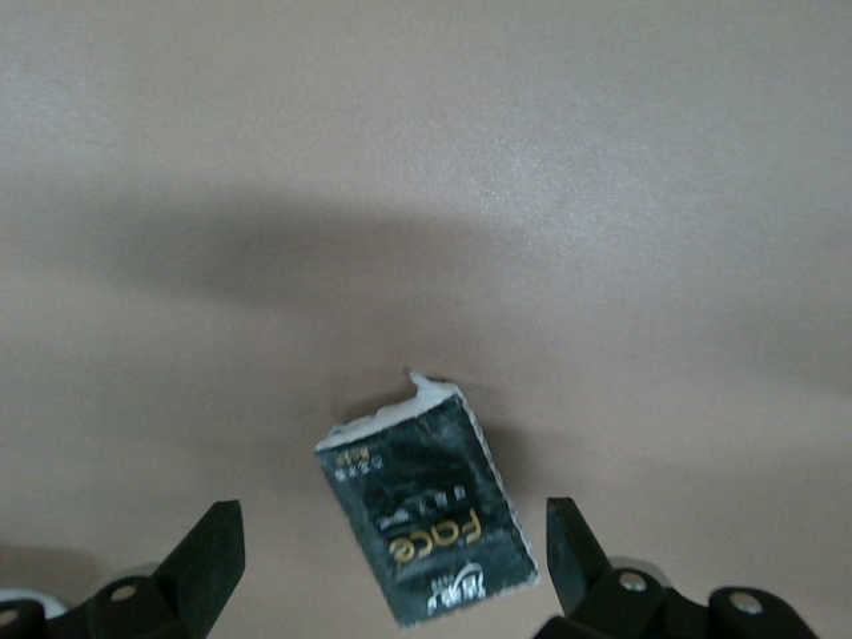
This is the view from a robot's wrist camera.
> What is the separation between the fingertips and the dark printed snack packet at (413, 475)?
1.3 centimetres.
